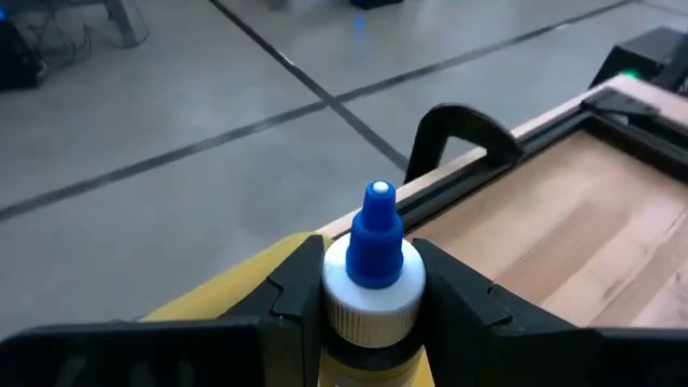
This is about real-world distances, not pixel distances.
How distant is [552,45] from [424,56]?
979 millimetres

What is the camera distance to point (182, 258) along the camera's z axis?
1197 millimetres

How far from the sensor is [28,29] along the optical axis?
209.6 cm

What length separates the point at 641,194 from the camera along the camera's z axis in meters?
0.325

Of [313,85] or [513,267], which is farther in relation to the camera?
[313,85]

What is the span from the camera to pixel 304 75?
2014mm

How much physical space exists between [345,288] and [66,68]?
2705 millimetres

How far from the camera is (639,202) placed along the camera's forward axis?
12.47 inches

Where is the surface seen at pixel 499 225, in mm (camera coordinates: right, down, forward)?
(128, 24, 291)

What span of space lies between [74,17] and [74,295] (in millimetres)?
2281

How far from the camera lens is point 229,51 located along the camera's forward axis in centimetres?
225.8

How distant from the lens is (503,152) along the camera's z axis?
0.315 meters

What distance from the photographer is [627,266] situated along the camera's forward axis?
0.267 meters

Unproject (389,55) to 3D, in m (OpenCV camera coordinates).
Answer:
(0.271, -0.891, 2.188)

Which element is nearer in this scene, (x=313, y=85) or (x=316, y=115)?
(x=316, y=115)

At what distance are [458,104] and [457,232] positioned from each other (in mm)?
118

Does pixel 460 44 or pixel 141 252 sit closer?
pixel 141 252
